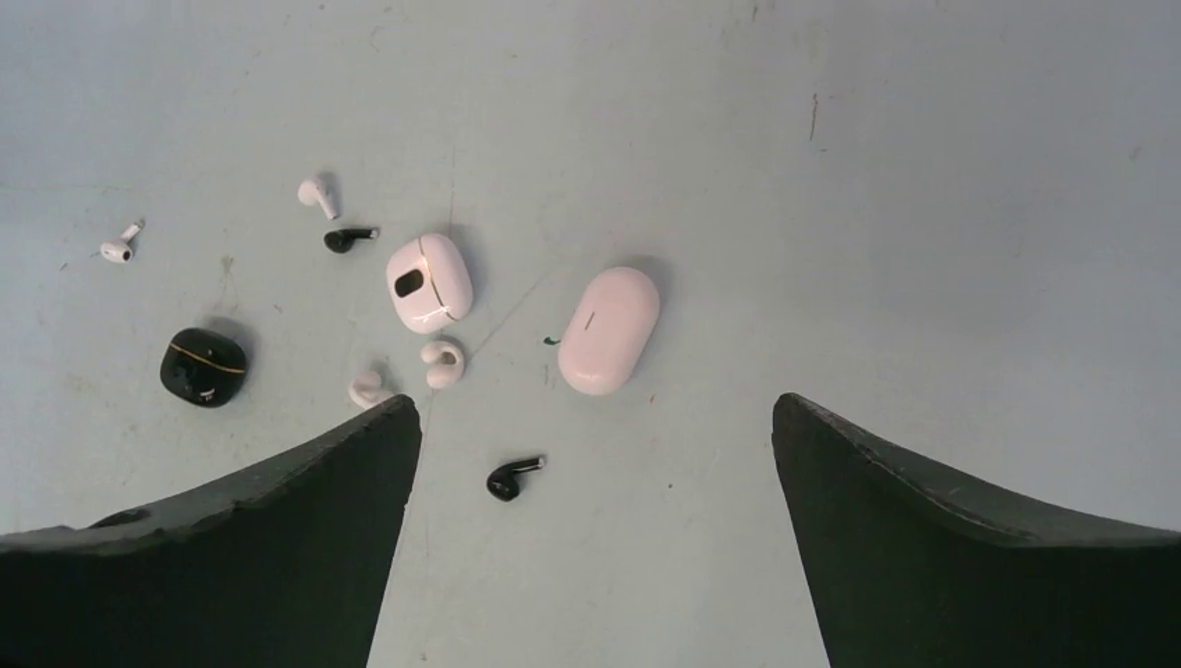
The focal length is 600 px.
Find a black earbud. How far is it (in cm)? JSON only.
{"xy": [502, 480], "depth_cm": 31.2}
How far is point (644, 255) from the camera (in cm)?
32.1
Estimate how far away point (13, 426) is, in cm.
42.5
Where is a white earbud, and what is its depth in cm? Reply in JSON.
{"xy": [440, 351], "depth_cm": 33.5}
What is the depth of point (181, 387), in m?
0.363
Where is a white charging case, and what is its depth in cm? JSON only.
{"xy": [617, 312], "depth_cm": 29.4}
